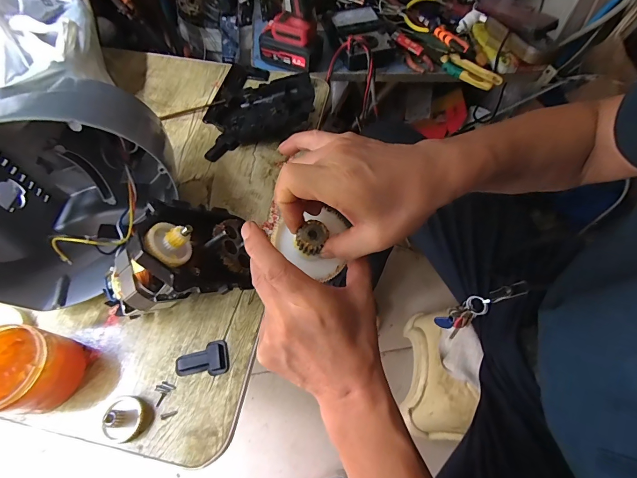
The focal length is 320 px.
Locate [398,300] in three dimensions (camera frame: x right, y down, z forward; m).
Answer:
(0.235, 0.181, 0.958)

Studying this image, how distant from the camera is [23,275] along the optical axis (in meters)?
0.401

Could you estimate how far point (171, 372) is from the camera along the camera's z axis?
38.5 cm

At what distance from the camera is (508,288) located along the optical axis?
0.482m

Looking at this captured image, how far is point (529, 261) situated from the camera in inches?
18.29

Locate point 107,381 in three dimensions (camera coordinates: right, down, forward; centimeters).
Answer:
(-24.9, 16.8, 38.4)

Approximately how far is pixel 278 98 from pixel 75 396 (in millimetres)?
520

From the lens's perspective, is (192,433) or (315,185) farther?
(192,433)

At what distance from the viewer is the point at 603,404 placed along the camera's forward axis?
26.1cm

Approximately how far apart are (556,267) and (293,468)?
2.095ft

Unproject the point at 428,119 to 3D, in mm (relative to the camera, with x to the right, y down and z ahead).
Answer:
(338, -368, 996)

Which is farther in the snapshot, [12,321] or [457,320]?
[457,320]

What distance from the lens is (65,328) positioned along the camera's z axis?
413mm

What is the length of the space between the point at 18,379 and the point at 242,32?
98.5 cm

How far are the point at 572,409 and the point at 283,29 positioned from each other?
728 millimetres

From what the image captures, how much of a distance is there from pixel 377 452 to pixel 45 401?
0.358 meters

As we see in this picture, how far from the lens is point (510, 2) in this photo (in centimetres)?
73.5

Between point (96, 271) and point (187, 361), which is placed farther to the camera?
point (96, 271)

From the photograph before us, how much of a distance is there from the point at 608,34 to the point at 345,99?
2.750ft

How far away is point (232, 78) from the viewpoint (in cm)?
65.7

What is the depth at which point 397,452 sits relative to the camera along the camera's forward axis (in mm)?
241

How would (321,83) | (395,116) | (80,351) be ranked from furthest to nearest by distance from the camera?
(395,116) > (321,83) > (80,351)

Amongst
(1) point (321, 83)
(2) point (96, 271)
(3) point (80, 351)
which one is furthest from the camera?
(1) point (321, 83)
